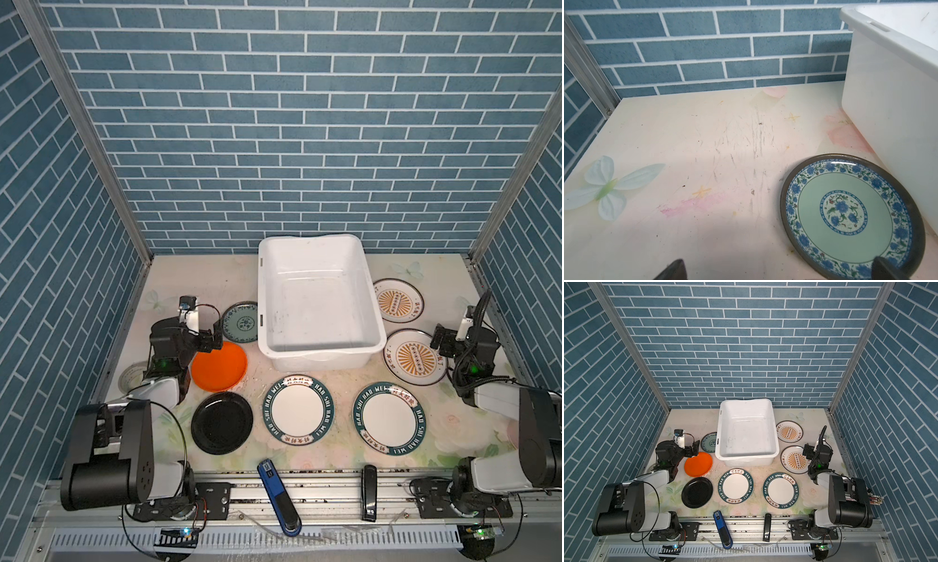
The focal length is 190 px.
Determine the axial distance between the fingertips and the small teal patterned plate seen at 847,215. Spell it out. eleven centimetres
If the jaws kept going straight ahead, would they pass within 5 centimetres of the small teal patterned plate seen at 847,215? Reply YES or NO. NO
